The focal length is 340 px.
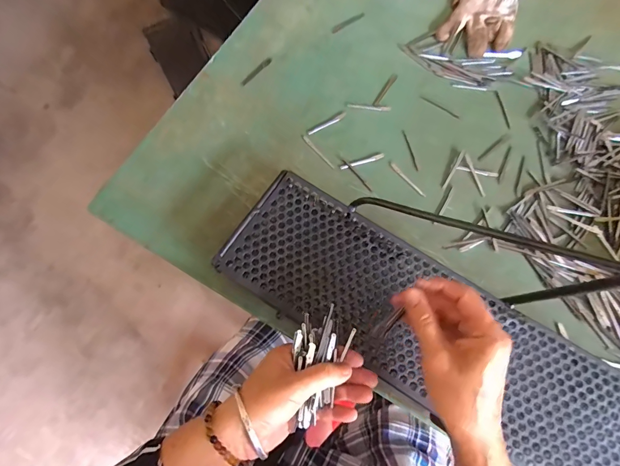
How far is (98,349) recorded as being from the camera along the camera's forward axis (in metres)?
1.000

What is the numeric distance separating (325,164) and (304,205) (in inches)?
4.57

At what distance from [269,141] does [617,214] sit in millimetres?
506

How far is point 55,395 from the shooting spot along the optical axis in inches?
38.52

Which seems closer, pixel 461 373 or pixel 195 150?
pixel 461 373

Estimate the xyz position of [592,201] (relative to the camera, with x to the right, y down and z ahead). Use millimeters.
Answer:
(404, -45, 485)

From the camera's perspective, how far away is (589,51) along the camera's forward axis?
558mm

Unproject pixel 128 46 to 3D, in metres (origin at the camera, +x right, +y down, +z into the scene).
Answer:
(-0.640, -0.656, 1.198)

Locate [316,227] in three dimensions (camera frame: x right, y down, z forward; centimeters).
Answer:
(0.7, -0.6, 39.9)

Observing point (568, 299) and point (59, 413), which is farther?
point (59, 413)

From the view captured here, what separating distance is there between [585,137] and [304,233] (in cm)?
45.7

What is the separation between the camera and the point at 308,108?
0.515 m

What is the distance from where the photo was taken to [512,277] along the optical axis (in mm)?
447

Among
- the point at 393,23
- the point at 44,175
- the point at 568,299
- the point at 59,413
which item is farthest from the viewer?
the point at 44,175

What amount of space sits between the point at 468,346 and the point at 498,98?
0.433 metres

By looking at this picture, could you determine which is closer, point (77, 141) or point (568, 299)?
point (568, 299)

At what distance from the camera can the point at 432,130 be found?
52.0cm

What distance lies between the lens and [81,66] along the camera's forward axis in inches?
51.35

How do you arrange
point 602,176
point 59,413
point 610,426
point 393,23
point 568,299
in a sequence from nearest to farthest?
point 610,426, point 568,299, point 602,176, point 393,23, point 59,413

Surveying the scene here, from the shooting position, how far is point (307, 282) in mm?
379

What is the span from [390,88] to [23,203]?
1.152 m

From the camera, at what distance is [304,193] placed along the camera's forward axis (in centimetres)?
40.7

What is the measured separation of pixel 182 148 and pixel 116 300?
2.288ft
